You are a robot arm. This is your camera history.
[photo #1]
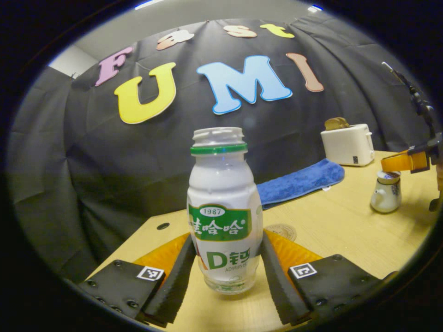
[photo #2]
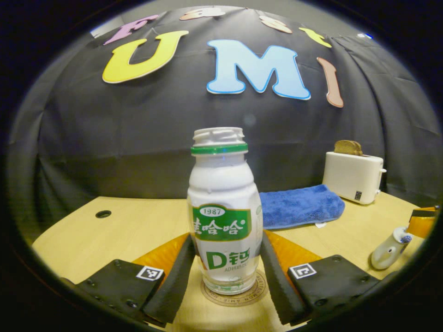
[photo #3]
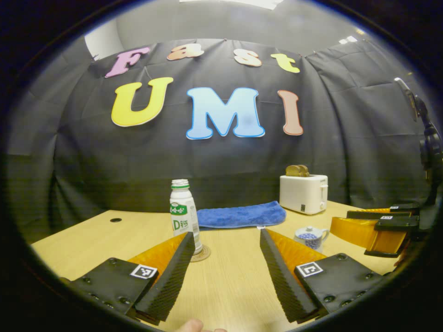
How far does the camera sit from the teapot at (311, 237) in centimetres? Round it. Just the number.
22
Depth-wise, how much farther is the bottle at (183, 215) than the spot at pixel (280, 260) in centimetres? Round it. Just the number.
21
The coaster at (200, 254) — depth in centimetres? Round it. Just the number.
30
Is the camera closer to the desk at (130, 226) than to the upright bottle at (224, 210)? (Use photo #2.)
no
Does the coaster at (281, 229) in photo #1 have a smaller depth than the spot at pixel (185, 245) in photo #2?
no
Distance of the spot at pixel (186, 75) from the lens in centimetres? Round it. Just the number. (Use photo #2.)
38
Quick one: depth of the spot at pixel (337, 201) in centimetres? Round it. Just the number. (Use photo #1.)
29
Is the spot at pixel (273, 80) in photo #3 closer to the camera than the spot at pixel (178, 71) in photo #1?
no
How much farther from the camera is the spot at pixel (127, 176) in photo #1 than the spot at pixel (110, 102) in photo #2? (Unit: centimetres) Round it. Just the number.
22
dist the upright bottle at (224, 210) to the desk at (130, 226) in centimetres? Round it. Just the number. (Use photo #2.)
34
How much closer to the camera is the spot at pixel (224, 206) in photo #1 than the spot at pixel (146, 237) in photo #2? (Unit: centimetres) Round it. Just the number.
17
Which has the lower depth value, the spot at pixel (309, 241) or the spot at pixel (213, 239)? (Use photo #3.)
spot at pixel (309, 241)
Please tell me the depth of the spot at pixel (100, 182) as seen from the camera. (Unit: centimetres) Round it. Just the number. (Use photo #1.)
57
